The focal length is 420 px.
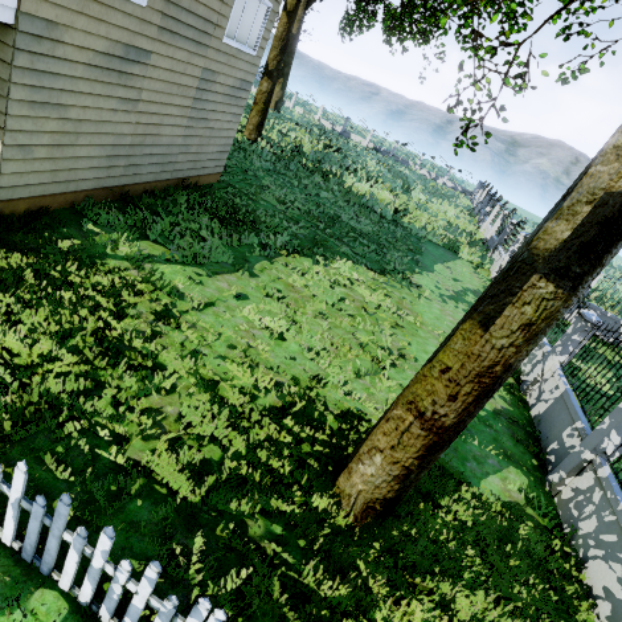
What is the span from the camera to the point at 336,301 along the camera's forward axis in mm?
10299

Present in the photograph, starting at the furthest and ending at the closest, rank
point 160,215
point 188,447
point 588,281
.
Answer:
point 160,215 > point 188,447 > point 588,281

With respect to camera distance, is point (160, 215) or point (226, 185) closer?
point (160, 215)

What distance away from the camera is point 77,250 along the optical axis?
23.6ft

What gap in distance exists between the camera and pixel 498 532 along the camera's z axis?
20.5ft

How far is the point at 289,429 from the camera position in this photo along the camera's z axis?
6.13 m

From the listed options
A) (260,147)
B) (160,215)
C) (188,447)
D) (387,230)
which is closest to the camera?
(188,447)

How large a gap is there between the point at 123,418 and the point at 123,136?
21.8 feet

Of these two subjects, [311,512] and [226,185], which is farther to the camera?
[226,185]

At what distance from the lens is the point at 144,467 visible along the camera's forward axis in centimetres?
469

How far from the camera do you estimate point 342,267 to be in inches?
474

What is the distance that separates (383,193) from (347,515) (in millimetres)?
21144

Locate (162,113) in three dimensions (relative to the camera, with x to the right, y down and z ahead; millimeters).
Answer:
(-3518, -4682, 9463)

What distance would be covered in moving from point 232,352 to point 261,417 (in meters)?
1.34

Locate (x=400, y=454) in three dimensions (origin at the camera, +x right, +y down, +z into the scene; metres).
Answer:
(0.97, 1.55, 4.86)

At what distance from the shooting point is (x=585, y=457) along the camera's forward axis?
7501mm

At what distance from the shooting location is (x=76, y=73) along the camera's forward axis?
6.85 m

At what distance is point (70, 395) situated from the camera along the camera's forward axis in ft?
16.3

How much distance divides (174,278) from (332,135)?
36.7m

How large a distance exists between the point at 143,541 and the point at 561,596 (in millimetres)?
5297

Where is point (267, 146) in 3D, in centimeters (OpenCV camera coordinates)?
(-236, -898, 2217)

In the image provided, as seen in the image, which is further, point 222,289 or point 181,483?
point 222,289

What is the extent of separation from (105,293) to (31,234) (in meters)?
1.86
